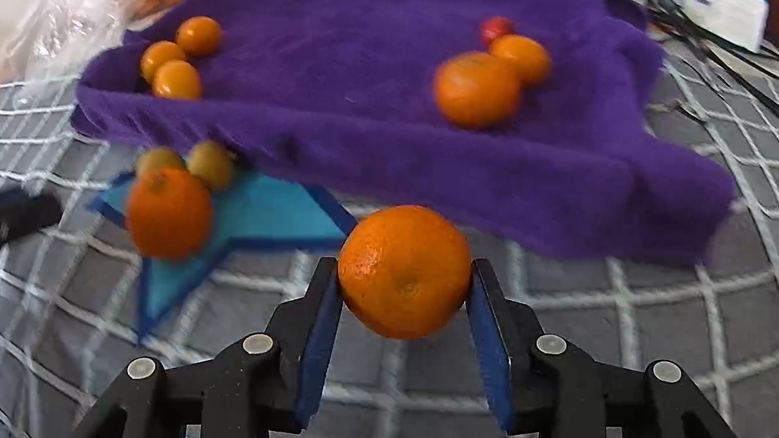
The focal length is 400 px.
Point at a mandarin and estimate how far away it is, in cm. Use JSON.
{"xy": [405, 273], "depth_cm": 10.1}
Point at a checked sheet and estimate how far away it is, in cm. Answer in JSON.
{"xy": [622, 348], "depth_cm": 11.8}
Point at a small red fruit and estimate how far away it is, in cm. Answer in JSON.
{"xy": [497, 28], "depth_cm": 22.8}
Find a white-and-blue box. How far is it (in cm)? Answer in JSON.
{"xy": [725, 1], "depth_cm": 25.1}
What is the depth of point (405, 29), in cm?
26.7
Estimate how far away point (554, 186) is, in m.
0.14
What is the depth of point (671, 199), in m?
0.13
